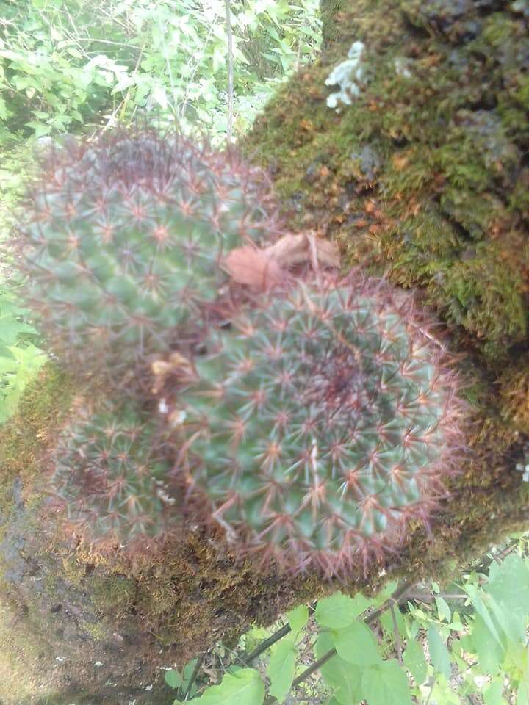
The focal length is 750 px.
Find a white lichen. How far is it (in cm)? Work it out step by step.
Pixel: (347, 77)
Edges: (335, 108), (361, 42)
Size in pixels = √((361 - 335)² + (108 - 42)²) = 71 px
True size ≈ 2.8 cm
Depth = focal length × true size / size in pixels = 750 × 2.8 / 71 = 29.6 cm
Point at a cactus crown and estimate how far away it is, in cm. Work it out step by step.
Pixel: (321, 423)
Edges: (246, 544), (398, 297)
Size in pixels = √((398 - 246)² + (544 - 297)²) = 290 px
True size ≈ 9.5 cm
Depth = focal length × true size / size in pixels = 750 × 9.5 / 290 = 24.6 cm
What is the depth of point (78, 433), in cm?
28.5
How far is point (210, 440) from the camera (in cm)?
24.2
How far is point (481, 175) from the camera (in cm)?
26.9
